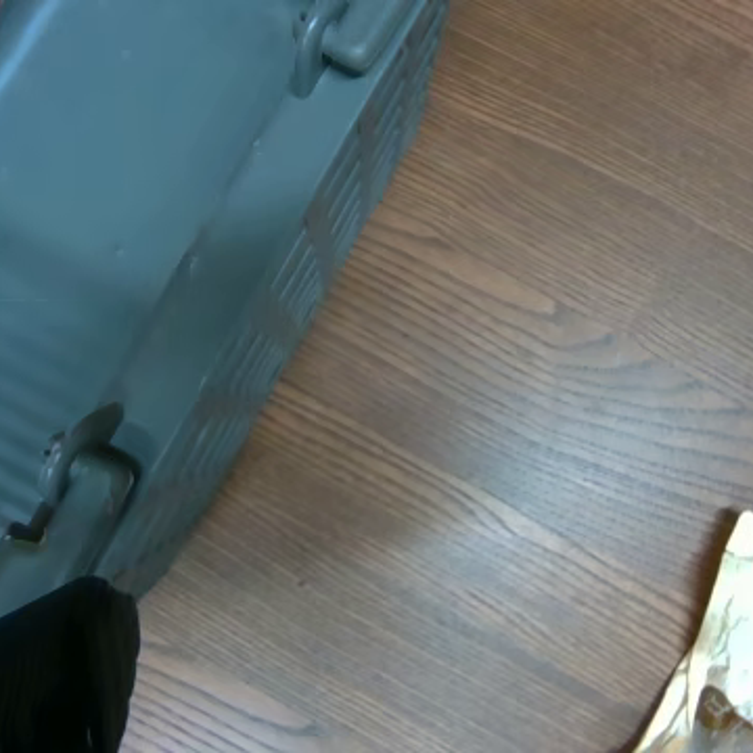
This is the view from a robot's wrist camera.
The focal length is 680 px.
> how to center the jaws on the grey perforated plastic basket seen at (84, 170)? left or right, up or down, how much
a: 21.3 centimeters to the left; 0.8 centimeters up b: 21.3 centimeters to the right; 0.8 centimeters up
a
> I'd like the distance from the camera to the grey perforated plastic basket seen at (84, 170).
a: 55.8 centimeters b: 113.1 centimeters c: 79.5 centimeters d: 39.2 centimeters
d
